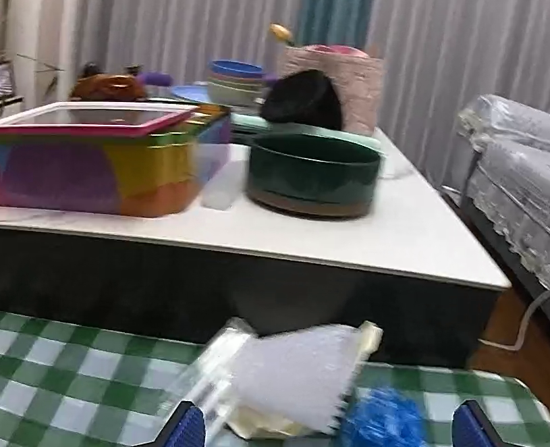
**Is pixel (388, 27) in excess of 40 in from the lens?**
Yes.

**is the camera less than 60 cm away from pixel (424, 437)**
Yes.

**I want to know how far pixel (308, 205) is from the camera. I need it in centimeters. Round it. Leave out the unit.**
39

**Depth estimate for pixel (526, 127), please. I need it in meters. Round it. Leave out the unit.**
1.47

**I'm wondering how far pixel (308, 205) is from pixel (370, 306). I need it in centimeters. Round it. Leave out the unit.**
11

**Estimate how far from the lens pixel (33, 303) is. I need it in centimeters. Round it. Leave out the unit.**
36

